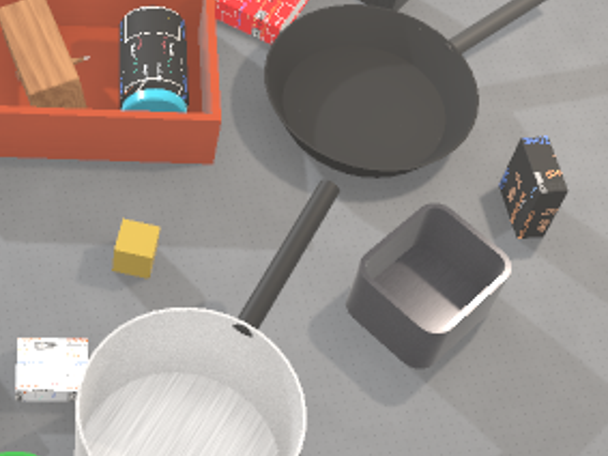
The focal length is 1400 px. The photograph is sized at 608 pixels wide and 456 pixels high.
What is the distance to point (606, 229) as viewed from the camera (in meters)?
1.545

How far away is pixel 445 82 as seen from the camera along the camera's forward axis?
1606 mm

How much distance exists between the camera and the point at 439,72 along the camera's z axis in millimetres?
1613

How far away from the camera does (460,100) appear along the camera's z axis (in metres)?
1.582

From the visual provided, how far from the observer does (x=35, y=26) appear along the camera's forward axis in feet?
4.847

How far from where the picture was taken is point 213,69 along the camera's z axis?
1.483 metres

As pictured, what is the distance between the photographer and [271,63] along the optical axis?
155.2 centimetres

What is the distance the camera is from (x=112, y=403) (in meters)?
1.320
